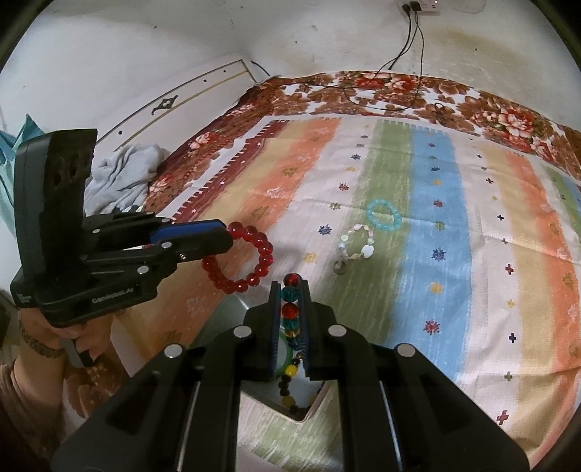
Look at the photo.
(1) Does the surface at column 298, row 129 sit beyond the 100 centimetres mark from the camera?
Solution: no
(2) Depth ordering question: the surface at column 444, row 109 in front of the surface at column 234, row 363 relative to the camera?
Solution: no
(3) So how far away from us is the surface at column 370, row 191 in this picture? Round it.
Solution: 40 centimetres.
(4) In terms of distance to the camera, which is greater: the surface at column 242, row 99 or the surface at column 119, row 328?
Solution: I think the surface at column 242, row 99.
